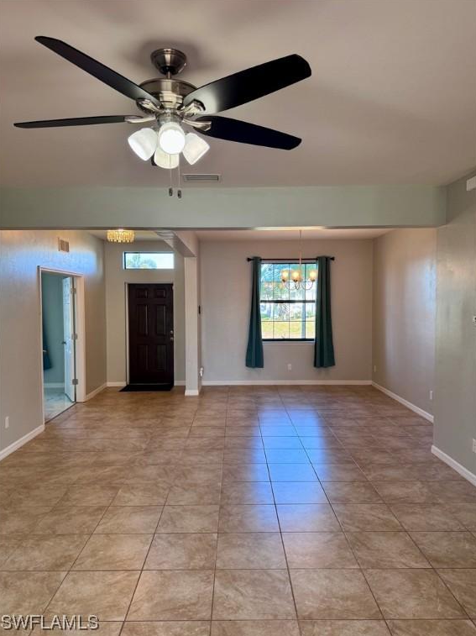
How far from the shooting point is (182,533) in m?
2.67

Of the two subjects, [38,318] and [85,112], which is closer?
[85,112]

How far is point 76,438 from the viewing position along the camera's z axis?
4.60 m

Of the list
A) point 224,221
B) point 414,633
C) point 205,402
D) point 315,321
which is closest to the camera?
point 414,633

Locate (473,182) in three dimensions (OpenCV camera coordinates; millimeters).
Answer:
(1975, -1132, 3174)

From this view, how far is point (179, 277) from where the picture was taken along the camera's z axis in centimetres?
744

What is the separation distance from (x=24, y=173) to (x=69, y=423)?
336cm

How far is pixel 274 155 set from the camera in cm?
276

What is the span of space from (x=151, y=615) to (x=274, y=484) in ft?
5.23

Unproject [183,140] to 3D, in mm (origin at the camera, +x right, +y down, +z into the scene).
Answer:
(-209, -679, 1451)

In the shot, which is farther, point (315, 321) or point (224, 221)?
point (315, 321)

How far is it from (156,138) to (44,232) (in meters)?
3.91

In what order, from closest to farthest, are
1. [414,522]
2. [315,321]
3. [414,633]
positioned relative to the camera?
[414,633]
[414,522]
[315,321]

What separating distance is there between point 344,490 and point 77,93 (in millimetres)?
3410

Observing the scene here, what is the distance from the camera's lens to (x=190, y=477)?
3.51 metres

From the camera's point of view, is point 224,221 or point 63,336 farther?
point 63,336

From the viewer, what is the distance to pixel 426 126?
2.32 meters

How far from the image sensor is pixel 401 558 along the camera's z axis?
240 cm

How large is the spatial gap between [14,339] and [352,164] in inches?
152

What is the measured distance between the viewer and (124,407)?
236 inches

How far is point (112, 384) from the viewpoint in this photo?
749cm

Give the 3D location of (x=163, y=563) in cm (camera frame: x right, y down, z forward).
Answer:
(-47, 153, 236)

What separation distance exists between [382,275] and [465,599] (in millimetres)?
5548
